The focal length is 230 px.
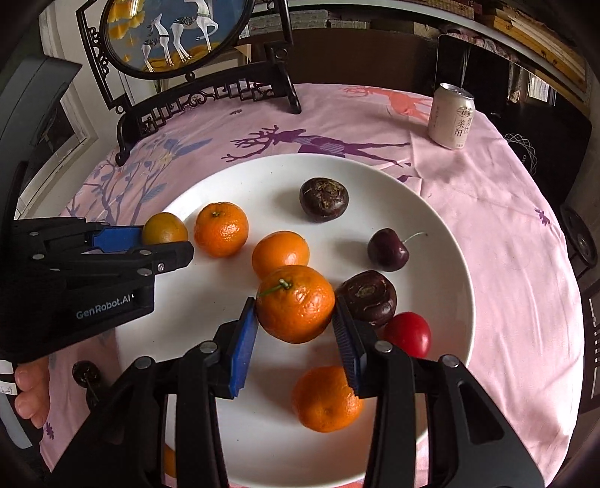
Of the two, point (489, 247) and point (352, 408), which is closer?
point (352, 408)

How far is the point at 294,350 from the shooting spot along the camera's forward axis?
13.7cm

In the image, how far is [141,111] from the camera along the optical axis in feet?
1.127

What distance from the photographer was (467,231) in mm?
175

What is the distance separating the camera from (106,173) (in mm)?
351

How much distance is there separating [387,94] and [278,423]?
559mm

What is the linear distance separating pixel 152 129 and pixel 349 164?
0.454 meters

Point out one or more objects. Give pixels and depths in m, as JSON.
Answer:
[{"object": "stemmed mandarin", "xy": [295, 303], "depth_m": 0.100}, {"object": "white plate", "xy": [446, 240], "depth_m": 0.141}]

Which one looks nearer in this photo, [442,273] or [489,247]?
[442,273]

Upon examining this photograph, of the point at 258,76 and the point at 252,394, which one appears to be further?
the point at 258,76

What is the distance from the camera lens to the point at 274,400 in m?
0.118

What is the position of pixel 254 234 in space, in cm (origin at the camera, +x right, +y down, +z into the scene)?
(-3.6, -0.9, 19.2)

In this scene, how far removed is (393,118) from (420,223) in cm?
25.8

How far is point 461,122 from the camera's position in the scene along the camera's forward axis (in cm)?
22.1

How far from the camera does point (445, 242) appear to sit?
5.57 inches

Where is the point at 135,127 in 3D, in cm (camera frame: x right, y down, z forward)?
(-35.3, -25.7, 36.2)

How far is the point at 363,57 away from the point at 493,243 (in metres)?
0.960

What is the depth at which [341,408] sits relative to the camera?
8.9 centimetres
